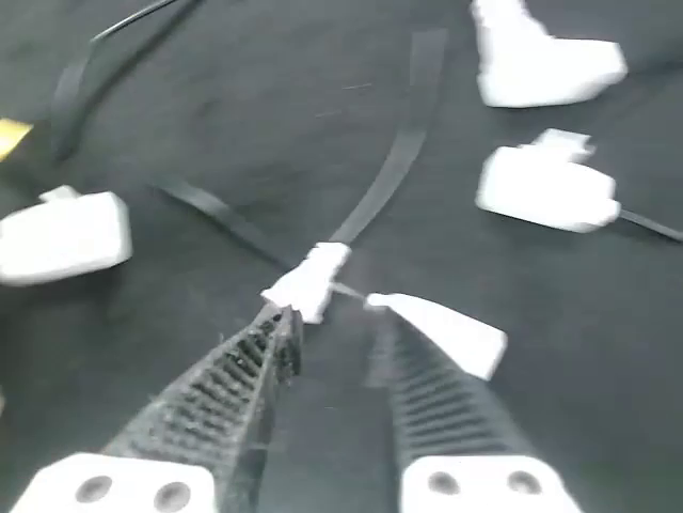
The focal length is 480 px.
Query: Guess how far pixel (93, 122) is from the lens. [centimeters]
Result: 24.4
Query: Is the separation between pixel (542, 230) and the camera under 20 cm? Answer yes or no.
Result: No.
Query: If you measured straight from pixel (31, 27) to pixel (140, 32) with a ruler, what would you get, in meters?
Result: 0.057
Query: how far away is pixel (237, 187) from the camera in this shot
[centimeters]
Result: 24.1
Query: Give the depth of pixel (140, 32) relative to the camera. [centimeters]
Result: 25.4
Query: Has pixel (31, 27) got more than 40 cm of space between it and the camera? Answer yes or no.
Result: No.
